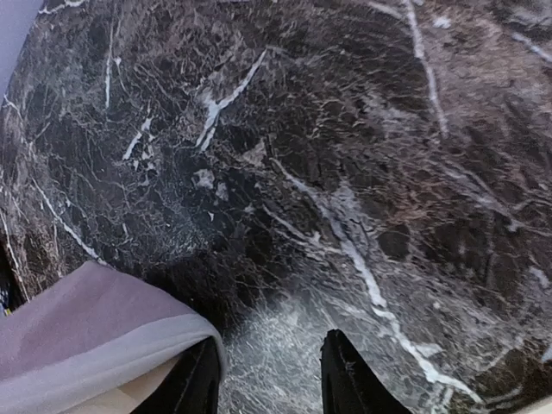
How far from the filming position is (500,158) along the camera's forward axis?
0.11m

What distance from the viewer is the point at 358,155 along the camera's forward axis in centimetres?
13.6

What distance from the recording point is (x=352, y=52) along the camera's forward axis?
13.4cm

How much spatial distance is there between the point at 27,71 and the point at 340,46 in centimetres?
45.1

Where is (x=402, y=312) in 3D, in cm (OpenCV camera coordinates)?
(6.6, 5.2, 12.8)

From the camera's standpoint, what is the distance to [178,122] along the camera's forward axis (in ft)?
0.59

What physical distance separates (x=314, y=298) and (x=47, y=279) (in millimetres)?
310

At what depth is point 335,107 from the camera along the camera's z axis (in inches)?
5.50

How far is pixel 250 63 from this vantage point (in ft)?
0.52

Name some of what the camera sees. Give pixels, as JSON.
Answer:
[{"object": "underwear", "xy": [78, 341]}]

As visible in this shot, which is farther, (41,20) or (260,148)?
(41,20)

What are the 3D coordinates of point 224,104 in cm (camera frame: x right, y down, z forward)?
(-2.5, -6.0, 16.5)

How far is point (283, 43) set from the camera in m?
0.15

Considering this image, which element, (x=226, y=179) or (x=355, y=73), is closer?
(x=355, y=73)

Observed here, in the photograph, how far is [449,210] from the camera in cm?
11.9

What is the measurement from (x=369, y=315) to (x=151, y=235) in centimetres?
14.6

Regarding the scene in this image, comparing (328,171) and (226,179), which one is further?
(226,179)

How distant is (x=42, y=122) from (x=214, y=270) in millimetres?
289
